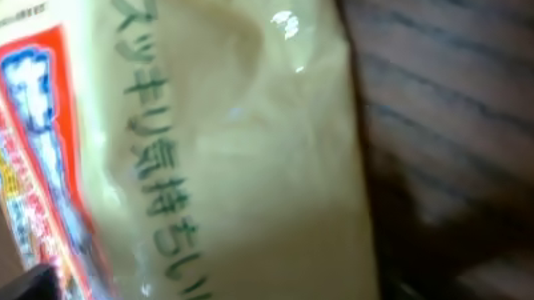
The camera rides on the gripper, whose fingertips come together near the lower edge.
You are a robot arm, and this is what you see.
L/R of the snack pouch seen at [149, 43] w.r.t. gripper: Left
camera-to-snack pouch seen at [149, 43] distance: 71 millimetres
hand-cam up/down offset from the gripper's centerline to the snack pouch seen at [149, 43]: Up by 55 millimetres
